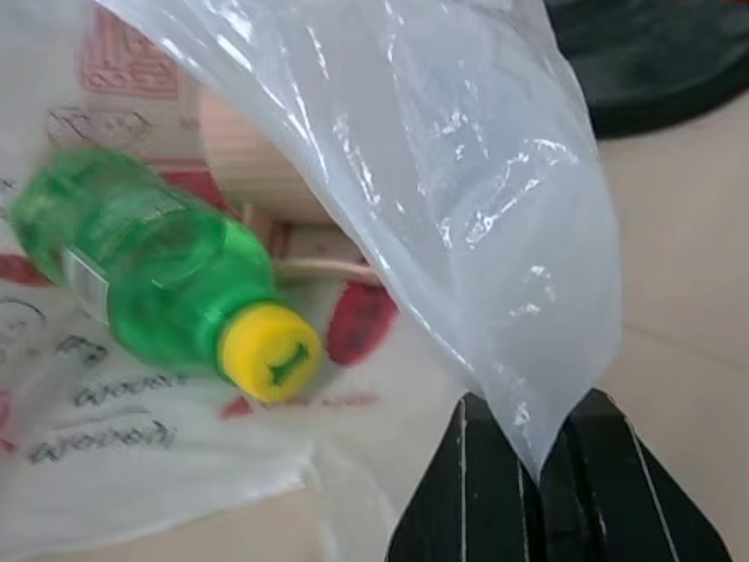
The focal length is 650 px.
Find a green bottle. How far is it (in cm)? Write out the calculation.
Position in the image: (155, 262)
Edge pixels: (127, 348), (212, 208)
Size in pixels = sqrt((212 - 127)**2 + (348 - 208)**2) = 164 px
True size ~ 5.2 cm
Depth = focal length * true size / size in pixels = 650 * 5.2 / 164 = 20.6 cm
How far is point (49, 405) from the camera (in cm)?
23.2
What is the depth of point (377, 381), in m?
0.22
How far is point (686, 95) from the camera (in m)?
0.29
